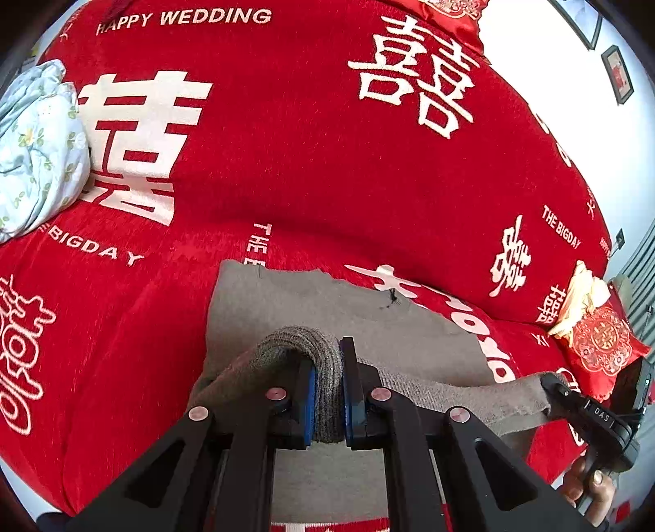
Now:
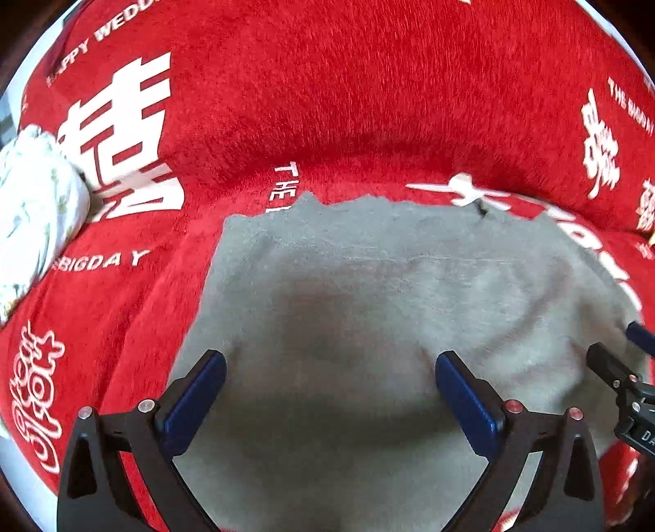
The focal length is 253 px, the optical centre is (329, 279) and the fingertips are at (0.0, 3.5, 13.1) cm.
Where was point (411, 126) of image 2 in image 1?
[359, 226]
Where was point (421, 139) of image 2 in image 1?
[363, 236]
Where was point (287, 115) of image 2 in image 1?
[282, 192]
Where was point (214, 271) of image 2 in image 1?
[215, 301]
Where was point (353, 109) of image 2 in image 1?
[326, 204]
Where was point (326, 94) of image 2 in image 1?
[313, 187]
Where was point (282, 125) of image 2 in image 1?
[276, 198]
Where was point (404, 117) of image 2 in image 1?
[357, 219]
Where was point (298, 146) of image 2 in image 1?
[278, 215]
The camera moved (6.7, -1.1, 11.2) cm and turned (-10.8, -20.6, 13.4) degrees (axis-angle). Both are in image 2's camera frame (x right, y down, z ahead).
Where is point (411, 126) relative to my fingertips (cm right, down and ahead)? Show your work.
In image 1: (359, 226)
Lens distortion: too large to triangulate
Depth ≈ 24.6 cm
Right of the camera ≈ 9.6 cm
Down from the camera ≈ -17.9 cm
Offset = (right, down, depth) − fingertips = (9.6, -17.9, 24.6) − (0.0, 3.5, 13.1) = (9.6, -21.4, 11.5) cm
Is that point where the fingertips would close? no
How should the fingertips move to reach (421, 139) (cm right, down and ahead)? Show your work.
In image 1: (363, 236)
Lens distortion: too large to triangulate
Depth ≈ 25.7 cm
Right of the camera ≈ 11.0 cm
Down from the camera ≈ -16.9 cm
Offset = (right, down, depth) − fingertips = (11.0, -16.9, 25.7) − (0.0, 3.5, 13.1) = (11.0, -20.4, 12.6) cm
Is that point where the fingertips would close? no
